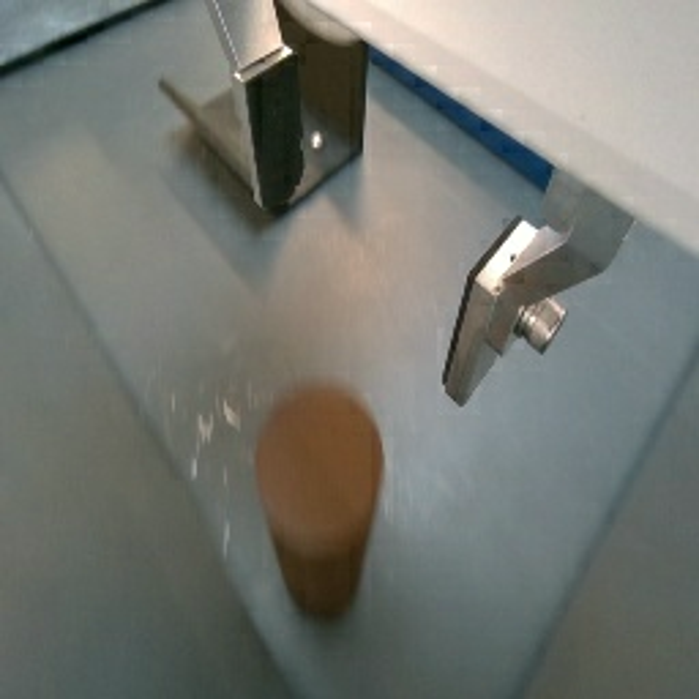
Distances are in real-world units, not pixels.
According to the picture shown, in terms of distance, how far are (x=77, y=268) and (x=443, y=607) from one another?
11.06 inches

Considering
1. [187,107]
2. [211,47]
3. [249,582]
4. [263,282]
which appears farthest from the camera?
[211,47]

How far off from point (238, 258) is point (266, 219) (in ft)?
0.11

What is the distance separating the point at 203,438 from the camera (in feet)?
0.79

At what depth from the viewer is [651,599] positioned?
181 millimetres

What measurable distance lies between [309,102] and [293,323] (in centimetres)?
16.5

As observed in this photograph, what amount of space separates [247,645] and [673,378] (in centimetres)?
27.2

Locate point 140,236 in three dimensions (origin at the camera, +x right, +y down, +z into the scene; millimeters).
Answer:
(-144, -61, 304)

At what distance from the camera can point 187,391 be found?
253 millimetres

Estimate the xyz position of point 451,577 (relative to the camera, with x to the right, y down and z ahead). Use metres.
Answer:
(0.055, 0.085, 0.211)

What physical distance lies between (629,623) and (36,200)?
414mm

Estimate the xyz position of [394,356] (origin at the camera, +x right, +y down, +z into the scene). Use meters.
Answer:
(0.033, 0.003, 0.265)

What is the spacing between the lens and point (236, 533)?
0.717ft

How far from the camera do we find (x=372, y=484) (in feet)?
0.42

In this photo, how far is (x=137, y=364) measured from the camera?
0.26 meters

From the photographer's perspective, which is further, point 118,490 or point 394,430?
point 394,430

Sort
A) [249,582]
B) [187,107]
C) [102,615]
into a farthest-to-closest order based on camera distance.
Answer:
1. [187,107]
2. [249,582]
3. [102,615]

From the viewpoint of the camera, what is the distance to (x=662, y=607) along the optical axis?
17.7 cm

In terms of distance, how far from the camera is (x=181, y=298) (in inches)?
11.07

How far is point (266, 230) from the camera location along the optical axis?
12.15 inches

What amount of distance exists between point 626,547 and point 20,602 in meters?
0.25

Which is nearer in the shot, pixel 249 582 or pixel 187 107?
pixel 249 582
